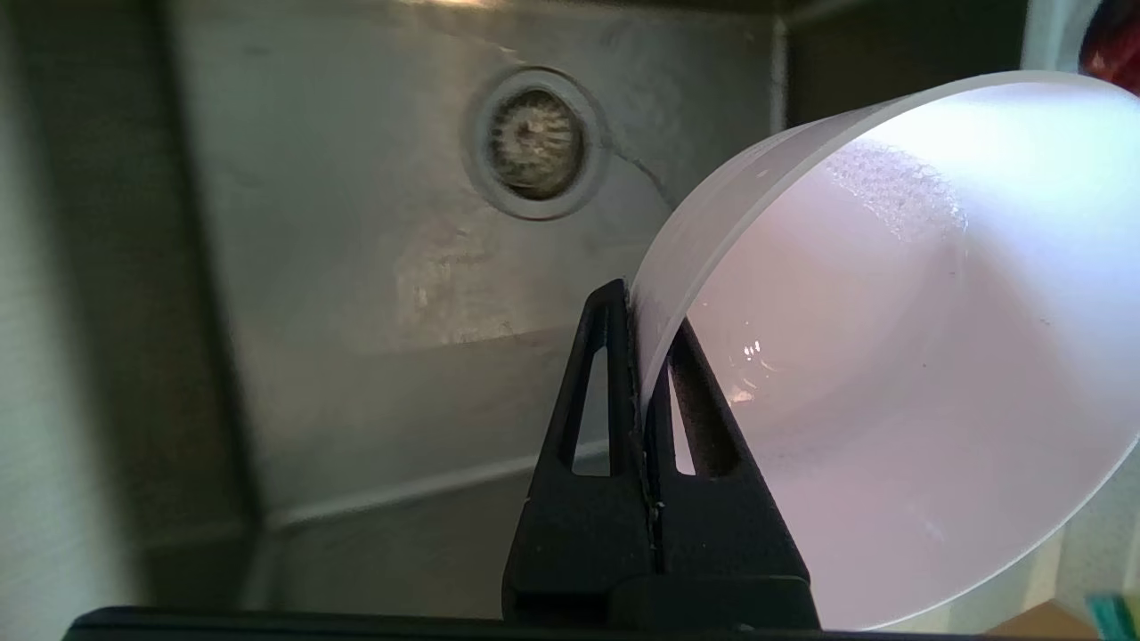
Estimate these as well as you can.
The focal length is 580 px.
- How far does the camera sit from the drain strainer near (536, 136)? A rough figure will do. Reply in plain English.
- 47 centimetres from the camera.
- Edge to edge, how wide is the drain strainer near (536, 136)? A rough figure will do. Reply in plain English.
- Probably around 12 centimetres.
